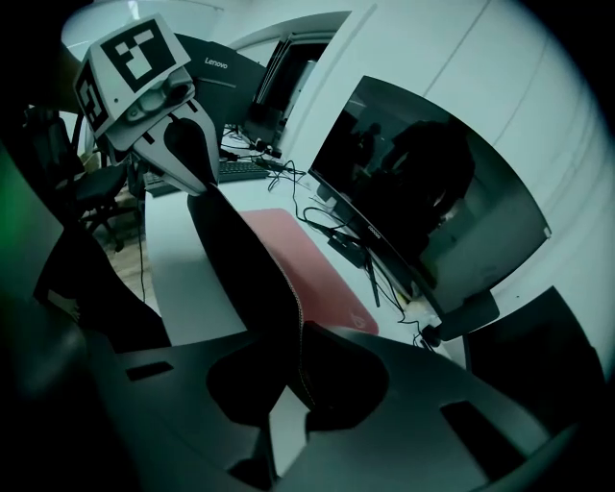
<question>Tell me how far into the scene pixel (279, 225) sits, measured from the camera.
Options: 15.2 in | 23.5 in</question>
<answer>15.2 in</answer>
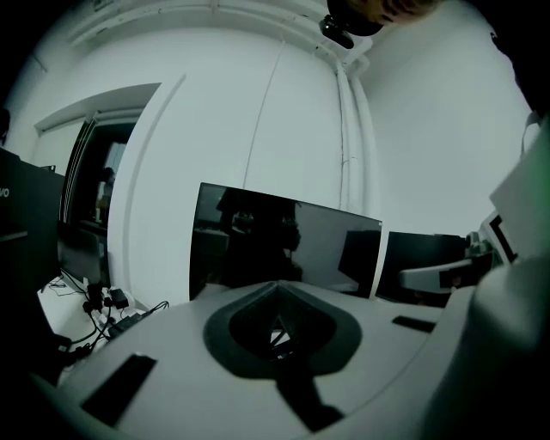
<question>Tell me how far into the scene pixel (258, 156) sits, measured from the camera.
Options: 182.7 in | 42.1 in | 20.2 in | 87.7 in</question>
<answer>20.2 in</answer>
